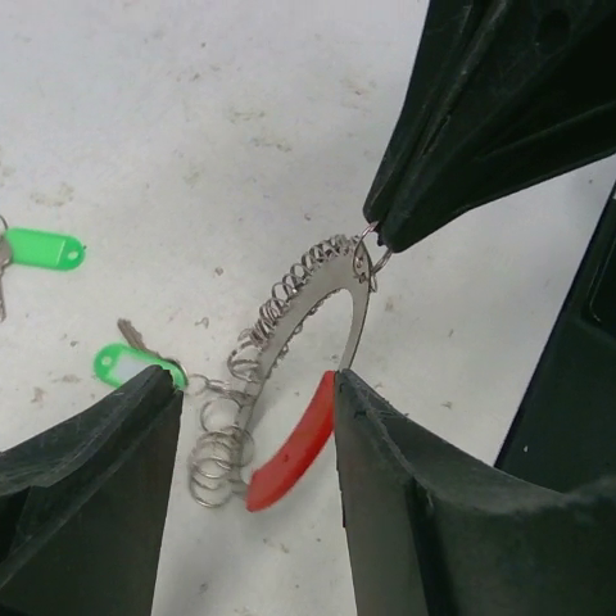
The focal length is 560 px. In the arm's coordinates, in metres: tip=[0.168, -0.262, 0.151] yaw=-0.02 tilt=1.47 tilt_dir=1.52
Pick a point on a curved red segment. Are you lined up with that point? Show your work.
Curved red segment: pixel (275, 478)
Going straight down, the gripper lands at: (195, 506)
Gap right in the image ~ 0.024 m
Gap up in the image ~ -0.002 m
Image right, in the arm's axes = (cos(yaw), sin(yaw)) = (cos(-0.02), sin(-0.02)) = (1.000, -0.020)
Image up, in the arm's axes = (-sin(yaw), cos(yaw)) = (0.020, 1.000)
Move = gap right * image right + gap up * image up = 0.024 * (1.000, -0.020) + (-0.002) * (0.020, 1.000) = (0.024, -0.002) m
New position = tip + move = (0.168, -0.262) + (0.024, -0.002) = (0.192, -0.264) m
Distance to move = sqrt(0.024**2 + (-0.002)**2) = 0.024 m
Lined up (within 0.02 m)? 0.024 >= 0.02, so no
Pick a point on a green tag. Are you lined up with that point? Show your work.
Green tag: pixel (51, 250)
Going straight down, the gripper lands at: (195, 506)
Gap right in the image ~ -0.094 m
Gap up in the image ~ 0.134 m
Image right, in the arm's axes = (cos(yaw), sin(yaw)) = (cos(-0.02), sin(-0.02)) = (1.000, -0.020)
Image up, in the arm's axes = (-sin(yaw), cos(yaw)) = (0.020, 1.000)
Move = gap right * image right + gap up * image up = -0.094 * (1.000, -0.020) + 0.134 * (0.020, 1.000) = (-0.091, 0.136) m
New position = tip + move = (0.168, -0.262) + (-0.091, 0.136) = (0.077, -0.126) m
Distance to move = sqrt((-0.091)**2 + 0.136**2) = 0.164 m
Lined up (within 0.02 m)? 0.164 >= 0.02, so no
